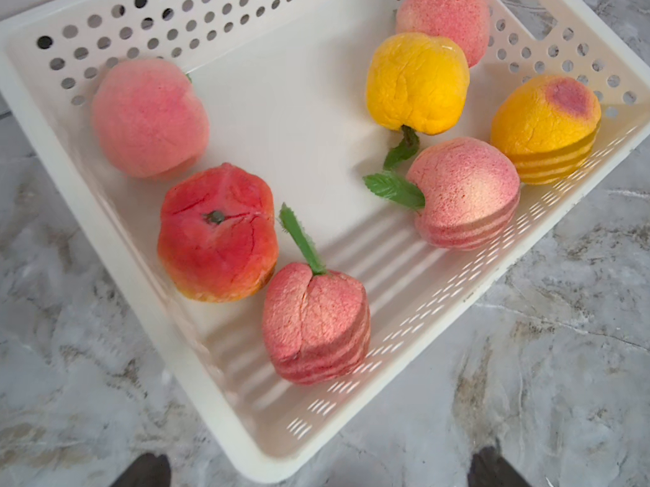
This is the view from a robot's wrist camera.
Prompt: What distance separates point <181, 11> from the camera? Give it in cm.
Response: 27.0 cm.

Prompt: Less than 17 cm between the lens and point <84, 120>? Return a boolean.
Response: False

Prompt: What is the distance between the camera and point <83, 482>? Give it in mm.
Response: 227 mm.

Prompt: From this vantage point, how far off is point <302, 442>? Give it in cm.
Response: 18.1 cm.

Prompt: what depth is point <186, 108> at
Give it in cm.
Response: 23.8 cm.

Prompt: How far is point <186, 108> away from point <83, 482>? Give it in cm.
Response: 20.1 cm.

